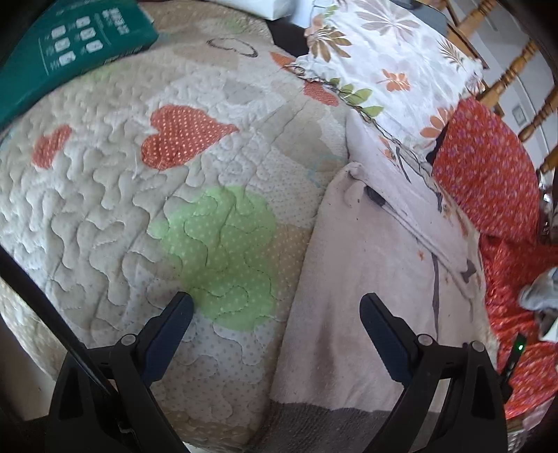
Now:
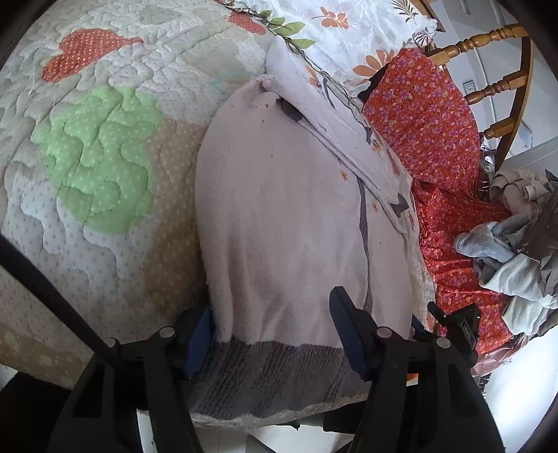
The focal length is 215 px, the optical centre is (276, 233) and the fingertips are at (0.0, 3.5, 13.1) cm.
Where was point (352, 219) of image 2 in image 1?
[427, 297]
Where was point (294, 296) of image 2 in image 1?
[375, 373]
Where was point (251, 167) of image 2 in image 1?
[350, 266]
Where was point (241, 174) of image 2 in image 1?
[343, 274]
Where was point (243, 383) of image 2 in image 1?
[321, 439]
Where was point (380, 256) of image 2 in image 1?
[448, 328]
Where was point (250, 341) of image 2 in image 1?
[334, 408]
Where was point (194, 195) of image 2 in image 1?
[302, 294]
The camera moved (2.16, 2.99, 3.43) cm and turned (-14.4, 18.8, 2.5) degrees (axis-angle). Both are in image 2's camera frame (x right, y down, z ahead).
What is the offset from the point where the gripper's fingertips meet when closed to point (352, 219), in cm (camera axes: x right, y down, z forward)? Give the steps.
Same point in image 1: (427, 297)
Lens distortion: too large to triangulate
Depth ≈ 24.3 cm
Right of the camera ≈ 9.0 cm
Down from the camera ≈ -1.6 cm
Offset = (right, down, depth) - fingertips = (9.0, -1.6, 24.3) - (0.0, 3.5, 13.1) = (9.0, -5.1, 11.2) cm
Is that point where the fingertips would close? no
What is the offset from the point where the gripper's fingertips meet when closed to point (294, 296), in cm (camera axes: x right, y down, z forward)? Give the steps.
Same point in image 1: (375, 373)
Lens distortion: too large to triangulate
Depth ≈ 15.1 cm
Right of the camera = (x - centre x) × depth / focal length = (294 - 276) × 15.1 / 215 = 1.3 cm
Down from the camera = (y - centre y) × depth / focal length = (296 - 233) × 15.1 / 215 = 4.4 cm
Offset = (right, down, depth) - fingertips = (1.3, 4.4, 15.1) - (0.0, 3.5, 13.1) = (1.3, 0.9, 2.0) cm
Is that point where the fingertips would close? no
